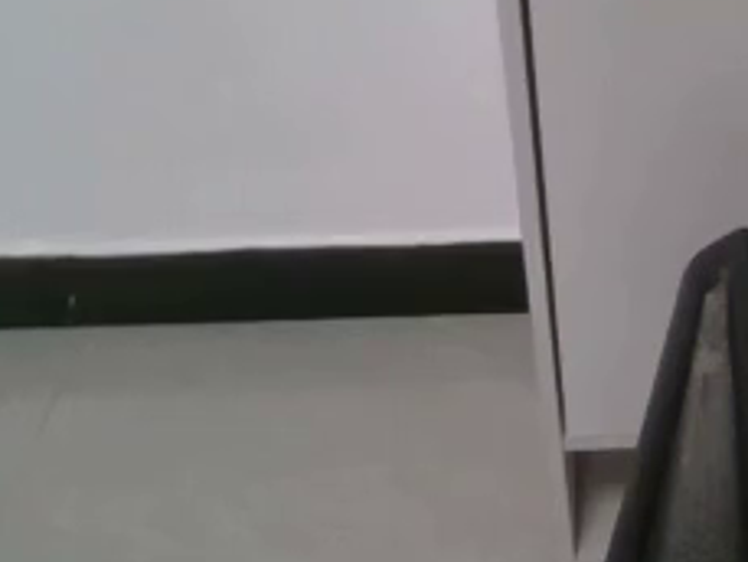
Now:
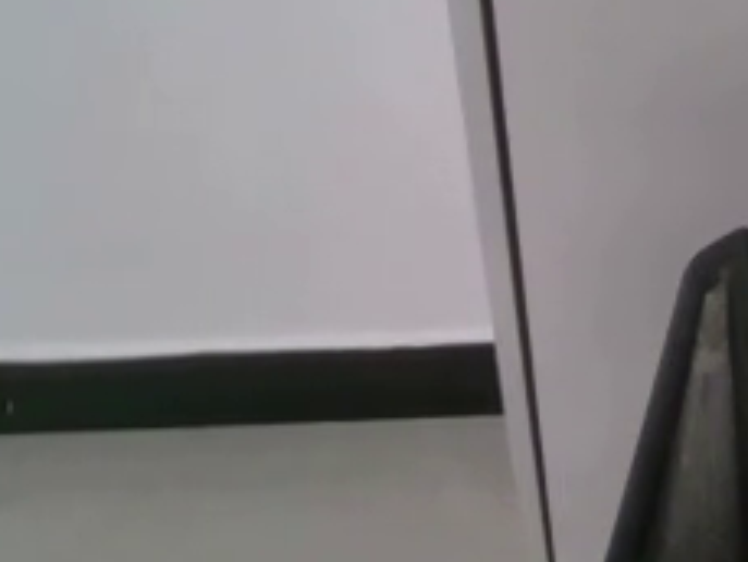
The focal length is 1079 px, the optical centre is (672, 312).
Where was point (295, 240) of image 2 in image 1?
[332, 140]
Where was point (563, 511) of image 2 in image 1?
[575, 323]
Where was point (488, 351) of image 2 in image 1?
[502, 247]
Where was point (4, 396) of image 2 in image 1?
[66, 289]
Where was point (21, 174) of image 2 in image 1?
[91, 75]
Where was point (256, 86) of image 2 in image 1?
out of view
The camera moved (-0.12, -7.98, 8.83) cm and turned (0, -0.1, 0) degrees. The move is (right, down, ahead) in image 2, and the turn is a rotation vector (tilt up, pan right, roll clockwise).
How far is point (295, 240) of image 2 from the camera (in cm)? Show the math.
Match in image 1: (332, 140)
Lens distortion: small
Without the rotation = (332, 140) rotated by (0, 0.1, 0) degrees = (334, 140)
Parallax in y = 140 - 240 = -100 px
Pixels from centre = 140 - 312 = -172 px
Depth = (focal length * move down - pixels from centre * move ahead) / parallax = (1079 * (-7.98) - (-172) * 8.83) / (-100) = (-8610.42 - (-1518.76)) / (-100) = -7091.66 / (-100) = 70.9 cm
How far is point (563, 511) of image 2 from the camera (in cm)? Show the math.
Match in image 1: (575, 323)
Lens distortion: small
Without the rotation = (575, 323) rotated by (0, 0.1, 0) degrees = (577, 323)
Parallax in y = 323 - 511 = -188 px
Pixels from centre = 323 - 312 = 11 px
Depth = (focal length * move down - pixels from centre * move ahead) / parallax = (1079 * (-7.98) - 11 * 8.83) / (-188) = (-8610.42 - 97.13) / (-188) = -8707.55 / (-188) = 46.3 cm
